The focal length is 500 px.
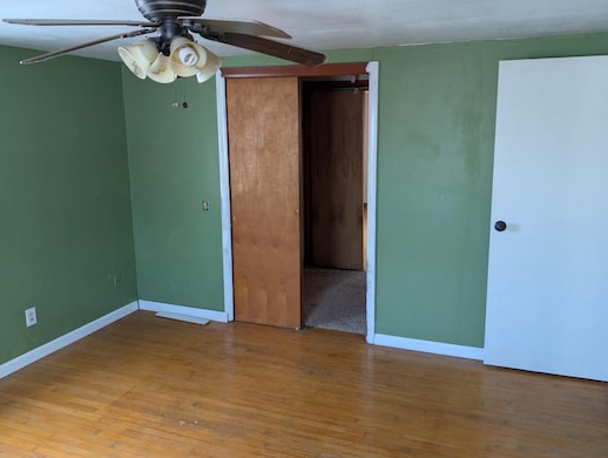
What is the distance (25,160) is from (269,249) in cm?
181

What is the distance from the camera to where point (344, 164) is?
5411 millimetres

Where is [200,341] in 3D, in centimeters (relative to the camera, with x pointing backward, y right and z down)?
(-379, -79, 85)

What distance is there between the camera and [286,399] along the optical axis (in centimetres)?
296

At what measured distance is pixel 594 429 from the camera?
2.64 m

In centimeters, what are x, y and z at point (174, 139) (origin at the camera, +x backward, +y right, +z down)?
(-400, -104, -72)

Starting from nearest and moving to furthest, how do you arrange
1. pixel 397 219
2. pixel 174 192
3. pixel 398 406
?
pixel 398 406 < pixel 397 219 < pixel 174 192

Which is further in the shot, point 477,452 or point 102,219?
point 102,219

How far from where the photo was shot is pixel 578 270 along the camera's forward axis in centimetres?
300

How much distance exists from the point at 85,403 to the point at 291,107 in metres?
2.38

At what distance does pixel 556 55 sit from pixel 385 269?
1728mm

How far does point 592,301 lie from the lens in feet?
9.89

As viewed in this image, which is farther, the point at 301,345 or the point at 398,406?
the point at 301,345

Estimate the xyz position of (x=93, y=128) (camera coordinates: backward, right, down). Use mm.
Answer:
(-3799, -1607, -766)

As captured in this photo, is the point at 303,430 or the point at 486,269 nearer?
the point at 303,430

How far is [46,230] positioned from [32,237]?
0.40ft

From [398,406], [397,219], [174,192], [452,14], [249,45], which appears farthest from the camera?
[174,192]

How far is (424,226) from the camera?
3418 millimetres

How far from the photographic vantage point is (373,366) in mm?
3356

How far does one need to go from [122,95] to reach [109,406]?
8.00 ft

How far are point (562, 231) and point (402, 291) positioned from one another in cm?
112

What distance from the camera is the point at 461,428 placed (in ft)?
8.75

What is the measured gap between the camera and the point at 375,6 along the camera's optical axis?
2162 mm
